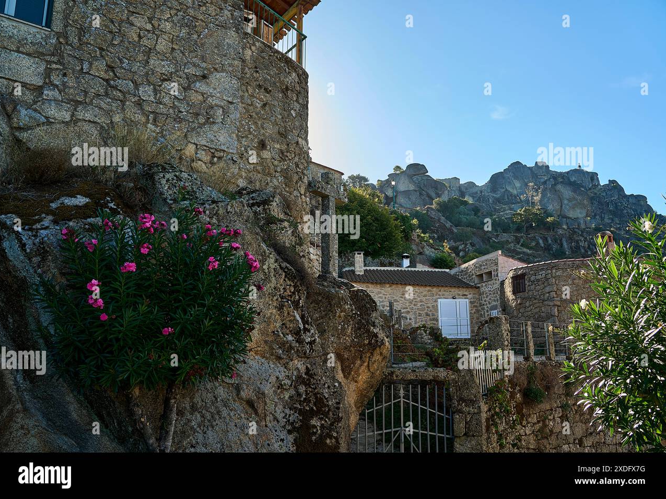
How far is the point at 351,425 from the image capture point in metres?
5.40

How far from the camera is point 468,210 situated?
66.8 meters

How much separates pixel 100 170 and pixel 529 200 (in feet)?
269

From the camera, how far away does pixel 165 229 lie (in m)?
3.98

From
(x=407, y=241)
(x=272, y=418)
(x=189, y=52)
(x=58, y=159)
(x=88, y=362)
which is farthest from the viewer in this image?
(x=407, y=241)

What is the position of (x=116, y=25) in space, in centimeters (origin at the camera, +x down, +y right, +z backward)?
(-290, -280, -647)

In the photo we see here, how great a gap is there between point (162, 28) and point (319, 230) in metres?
4.80

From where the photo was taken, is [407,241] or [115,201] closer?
[115,201]

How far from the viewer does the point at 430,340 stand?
14.1 m

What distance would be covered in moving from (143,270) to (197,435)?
1.36 meters

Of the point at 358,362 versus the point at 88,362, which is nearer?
the point at 88,362

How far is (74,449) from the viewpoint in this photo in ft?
10.9

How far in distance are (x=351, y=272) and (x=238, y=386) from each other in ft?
52.4

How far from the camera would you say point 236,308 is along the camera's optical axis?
371cm

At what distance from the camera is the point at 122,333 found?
3252 mm

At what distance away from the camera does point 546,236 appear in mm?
56314

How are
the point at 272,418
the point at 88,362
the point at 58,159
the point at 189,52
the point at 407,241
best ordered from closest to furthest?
1. the point at 88,362
2. the point at 272,418
3. the point at 58,159
4. the point at 189,52
5. the point at 407,241

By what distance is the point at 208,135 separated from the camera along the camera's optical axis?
7.01 meters

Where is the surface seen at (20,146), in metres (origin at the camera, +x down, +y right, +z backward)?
(-1.15, -3.51, -5.62)

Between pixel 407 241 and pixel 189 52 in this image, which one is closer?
pixel 189 52

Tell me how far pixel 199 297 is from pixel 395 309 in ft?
53.4

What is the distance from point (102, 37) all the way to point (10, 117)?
1543mm

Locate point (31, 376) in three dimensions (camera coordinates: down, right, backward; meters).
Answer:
(0.93, -2.21, -3.67)
